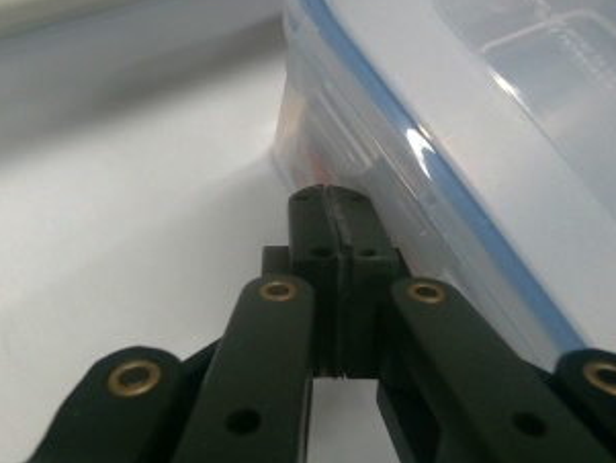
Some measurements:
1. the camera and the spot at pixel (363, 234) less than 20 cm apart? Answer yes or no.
yes
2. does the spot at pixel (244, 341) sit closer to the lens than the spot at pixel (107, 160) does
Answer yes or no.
yes
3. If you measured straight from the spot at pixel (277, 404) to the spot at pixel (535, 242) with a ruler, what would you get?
13.9 cm
